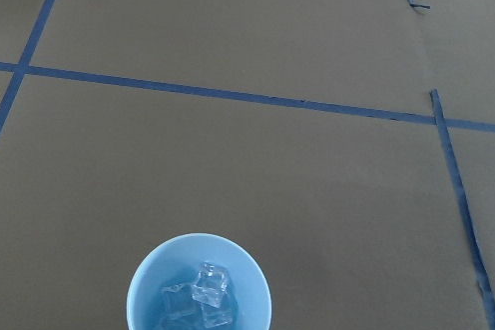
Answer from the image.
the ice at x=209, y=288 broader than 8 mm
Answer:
yes
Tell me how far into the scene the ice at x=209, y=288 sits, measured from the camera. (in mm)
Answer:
roughly 289 mm
